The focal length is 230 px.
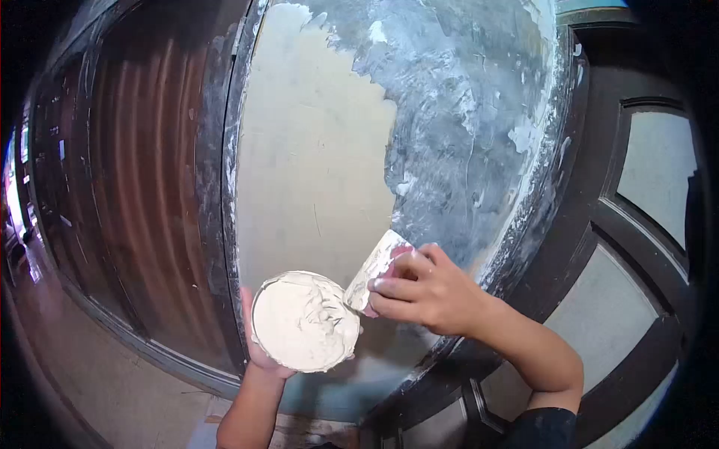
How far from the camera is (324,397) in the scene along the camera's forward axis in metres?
0.760

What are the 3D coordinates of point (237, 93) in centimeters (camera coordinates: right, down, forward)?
(-20.0, -23.8, 31.9)

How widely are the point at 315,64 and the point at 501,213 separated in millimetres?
467

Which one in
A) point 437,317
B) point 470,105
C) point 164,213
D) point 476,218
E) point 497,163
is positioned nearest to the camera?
point 437,317

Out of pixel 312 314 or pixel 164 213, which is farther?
pixel 164 213

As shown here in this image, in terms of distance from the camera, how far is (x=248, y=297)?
27.4cm

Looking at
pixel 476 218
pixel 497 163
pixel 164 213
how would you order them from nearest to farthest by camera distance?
1. pixel 497 163
2. pixel 476 218
3. pixel 164 213

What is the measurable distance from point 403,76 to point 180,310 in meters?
1.322

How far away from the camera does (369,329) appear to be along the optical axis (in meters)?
0.615

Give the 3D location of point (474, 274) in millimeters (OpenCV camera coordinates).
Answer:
(302, 112, 498)

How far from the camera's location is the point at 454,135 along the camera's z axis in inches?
13.89

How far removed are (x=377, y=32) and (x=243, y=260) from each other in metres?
0.527

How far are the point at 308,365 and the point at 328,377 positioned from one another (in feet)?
1.938

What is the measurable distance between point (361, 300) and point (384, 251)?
0.252 ft

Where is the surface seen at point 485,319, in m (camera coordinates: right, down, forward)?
(0.145, 0.098, 0.204)

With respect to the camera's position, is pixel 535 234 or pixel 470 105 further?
pixel 535 234

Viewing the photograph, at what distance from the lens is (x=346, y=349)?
0.911 feet

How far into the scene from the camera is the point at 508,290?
45.8cm

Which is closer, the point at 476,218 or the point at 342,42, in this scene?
the point at 342,42

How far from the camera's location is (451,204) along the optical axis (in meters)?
0.414

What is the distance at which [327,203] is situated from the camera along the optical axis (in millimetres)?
417

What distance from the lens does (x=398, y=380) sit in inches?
29.72

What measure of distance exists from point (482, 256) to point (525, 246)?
0.109 metres
